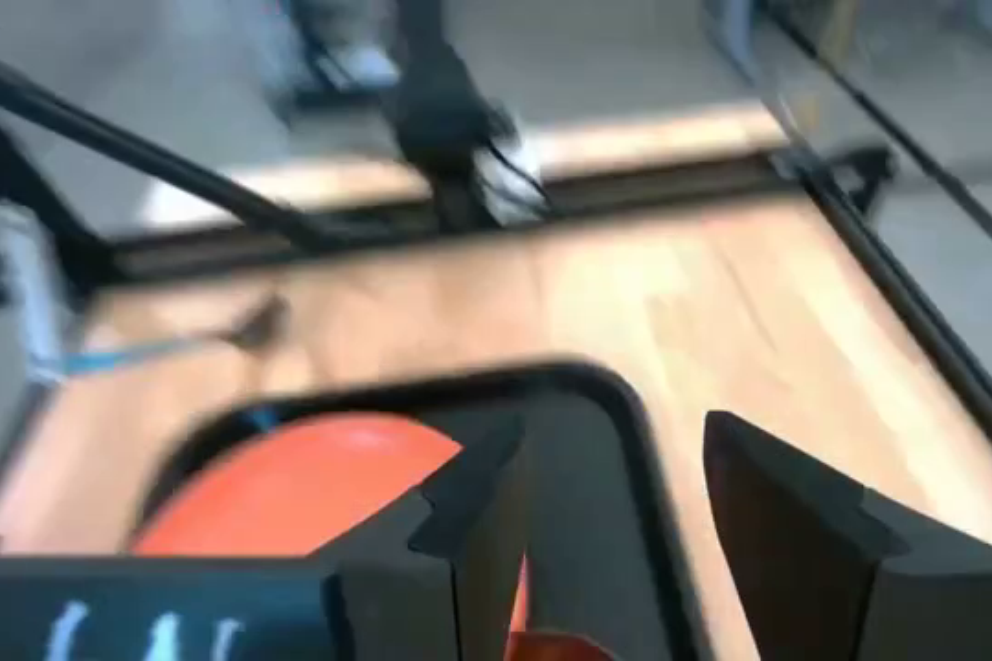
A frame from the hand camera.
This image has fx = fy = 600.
The distance from the camera to the plate at (298, 487) is 40.3 cm.
The plate at (298, 487) is positioned to the gripper's left.
